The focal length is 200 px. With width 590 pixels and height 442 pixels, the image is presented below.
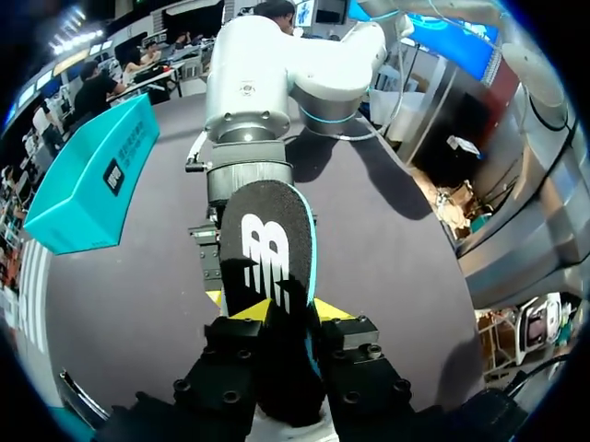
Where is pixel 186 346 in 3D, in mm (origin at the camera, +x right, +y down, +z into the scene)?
(-139, 159, 191)

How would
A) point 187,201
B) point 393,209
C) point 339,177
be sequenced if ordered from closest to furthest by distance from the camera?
point 187,201
point 393,209
point 339,177

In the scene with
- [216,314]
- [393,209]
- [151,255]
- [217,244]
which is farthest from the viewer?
[393,209]

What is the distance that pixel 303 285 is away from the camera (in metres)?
0.108

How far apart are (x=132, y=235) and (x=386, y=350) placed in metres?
0.450

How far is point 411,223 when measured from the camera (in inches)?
12.99

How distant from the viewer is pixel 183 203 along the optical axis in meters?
0.306

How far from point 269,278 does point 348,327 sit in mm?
58

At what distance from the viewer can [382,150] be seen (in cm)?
44.9

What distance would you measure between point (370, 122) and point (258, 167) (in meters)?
2.237

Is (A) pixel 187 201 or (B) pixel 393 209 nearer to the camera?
(A) pixel 187 201

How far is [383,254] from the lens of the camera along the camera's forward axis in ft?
0.948

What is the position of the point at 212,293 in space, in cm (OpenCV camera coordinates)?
(-8.5, 7.1, 18.4)

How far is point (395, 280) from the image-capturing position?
0.267 m

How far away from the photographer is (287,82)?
0.179 metres

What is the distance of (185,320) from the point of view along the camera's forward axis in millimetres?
209

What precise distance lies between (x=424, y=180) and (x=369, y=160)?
1.707 meters

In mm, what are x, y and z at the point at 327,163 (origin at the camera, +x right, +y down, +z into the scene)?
(72, -131, 391)

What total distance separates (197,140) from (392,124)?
1836mm

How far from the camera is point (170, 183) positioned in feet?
1.076

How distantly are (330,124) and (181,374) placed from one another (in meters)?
0.416

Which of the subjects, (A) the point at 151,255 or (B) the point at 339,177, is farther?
(B) the point at 339,177

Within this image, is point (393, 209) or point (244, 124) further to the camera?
point (393, 209)
